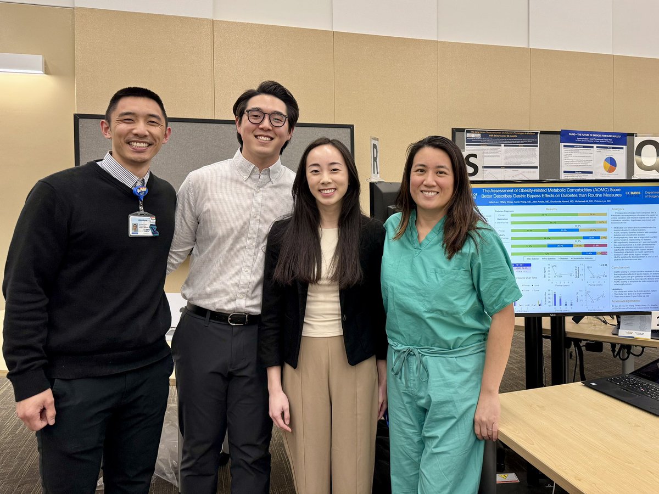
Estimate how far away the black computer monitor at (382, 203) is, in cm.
185.3
